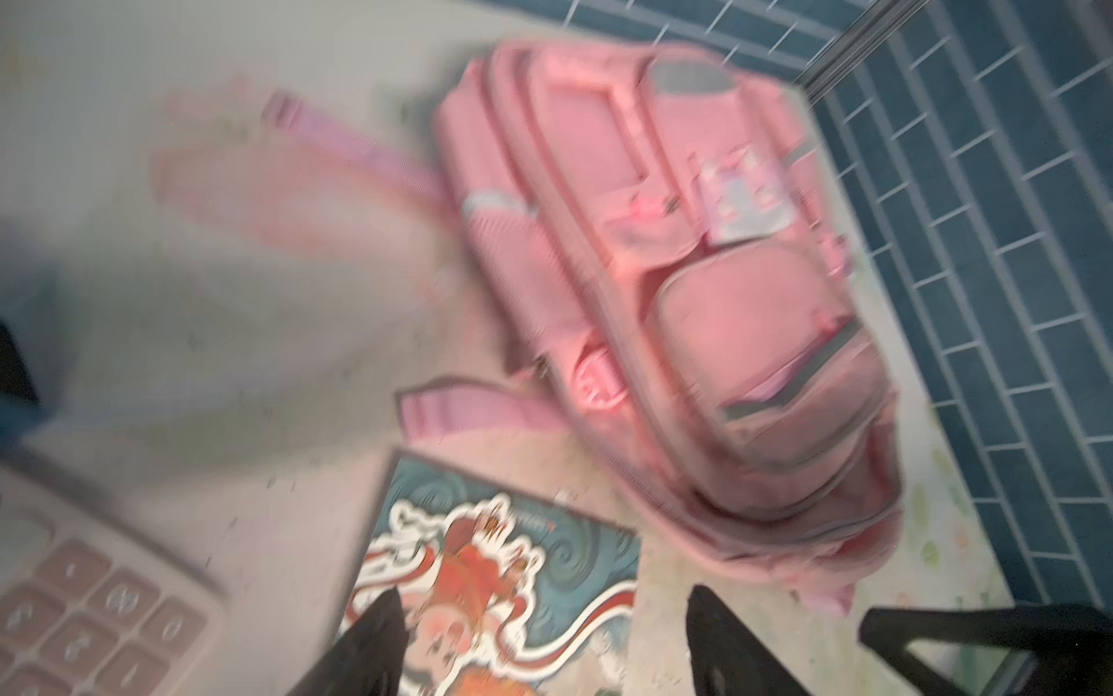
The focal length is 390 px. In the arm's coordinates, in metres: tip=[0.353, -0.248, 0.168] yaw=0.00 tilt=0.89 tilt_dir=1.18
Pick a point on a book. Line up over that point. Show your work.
Book: at (512, 573)
Spot straight below the gripper: (433, 549)
Gap right in the image ≈ 0.047 m
Gap up in the image ≈ -0.014 m
Image right, in the arm's axes = (cos(yaw), sin(yaw)) = (cos(0.00), sin(0.00)) = (1.000, 0.000)
Image up, in the arm's axes = (-sin(yaw), cos(yaw)) = (0.000, 1.000)
Move = gap right * image right + gap up * image up = 0.047 * (1.000, 0.000) + (-0.014) * (0.000, 1.000) = (0.047, -0.014) m
Goal = tip + move = (0.353, -0.248) + (0.047, -0.014) = (0.400, -0.262) m
Distance to move = sqrt(0.047^2 + (-0.014)^2) = 0.049 m
Already lined up (within 0.02 m)? 0.049 >= 0.02, so no
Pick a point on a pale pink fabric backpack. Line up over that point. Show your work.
Pale pink fabric backpack: at (632, 163)
Spot straight below the gripper: (433, 549)
Gap right in the image ≈ 0.111 m
Gap up in the image ≈ 0.250 m
Image right, in the arm's axes = (cos(yaw), sin(yaw)) = (cos(0.00), sin(0.00)) = (1.000, 0.000)
Image up, in the arm's axes = (-sin(yaw), cos(yaw)) = (0.000, 1.000)
Move = gap right * image right + gap up * image up = 0.111 * (1.000, 0.000) + 0.250 * (0.000, 1.000) = (0.111, 0.250) m
Goal = tip + move = (0.353, -0.248) + (0.111, 0.250) = (0.464, 0.002) m
Distance to move = sqrt(0.111^2 + 0.250^2) = 0.274 m
Already lined up (within 0.02 m)? 0.274 >= 0.02, so no
